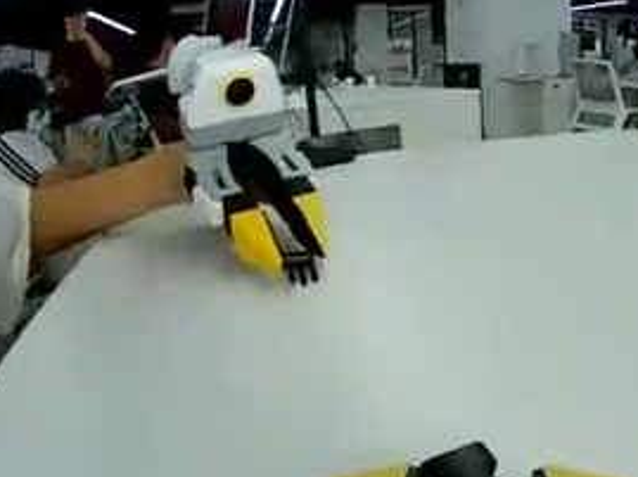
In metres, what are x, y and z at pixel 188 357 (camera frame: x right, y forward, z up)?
(-0.069, 0.245, -0.058)

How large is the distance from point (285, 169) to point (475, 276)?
0.159 m

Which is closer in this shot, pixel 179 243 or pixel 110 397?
pixel 110 397

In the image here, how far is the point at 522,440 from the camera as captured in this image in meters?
0.151

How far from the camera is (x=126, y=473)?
166 millimetres

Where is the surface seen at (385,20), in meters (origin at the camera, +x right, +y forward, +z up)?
(0.637, 5.415, 2.531)

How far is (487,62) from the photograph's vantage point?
4.545 m

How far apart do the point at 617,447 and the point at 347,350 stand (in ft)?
0.423

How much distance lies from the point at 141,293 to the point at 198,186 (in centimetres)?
8.5

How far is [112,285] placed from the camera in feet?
1.171

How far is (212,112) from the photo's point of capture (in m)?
0.362

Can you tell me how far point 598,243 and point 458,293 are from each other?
0.125 m

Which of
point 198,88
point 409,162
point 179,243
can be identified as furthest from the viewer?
point 409,162

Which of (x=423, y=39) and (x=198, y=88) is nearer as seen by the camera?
(x=198, y=88)

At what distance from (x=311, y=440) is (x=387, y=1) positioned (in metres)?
5.958

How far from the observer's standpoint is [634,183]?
46.0 centimetres

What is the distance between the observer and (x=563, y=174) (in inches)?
20.47

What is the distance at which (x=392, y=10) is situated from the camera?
538.7 centimetres

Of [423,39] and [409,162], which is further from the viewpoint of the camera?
[423,39]

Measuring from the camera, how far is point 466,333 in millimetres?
227

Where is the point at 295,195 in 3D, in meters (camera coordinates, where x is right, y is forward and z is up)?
(-0.017, 0.343, 0.029)

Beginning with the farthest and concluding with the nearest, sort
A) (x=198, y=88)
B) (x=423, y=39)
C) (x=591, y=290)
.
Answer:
(x=423, y=39), (x=198, y=88), (x=591, y=290)

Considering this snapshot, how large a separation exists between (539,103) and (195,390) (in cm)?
453.7
